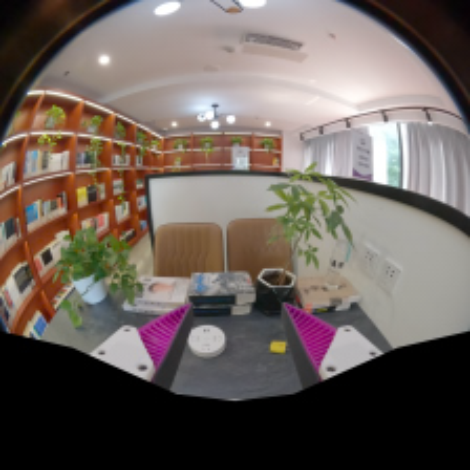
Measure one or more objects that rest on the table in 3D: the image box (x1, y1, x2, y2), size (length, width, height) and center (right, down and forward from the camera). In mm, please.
yellow block: [271, 342, 287, 355]; [41, 24, 21]; [113, 301, 408] mm
white round device: [189, 325, 227, 359]; [93, 93, 31]; [-74, 288, 428] mm

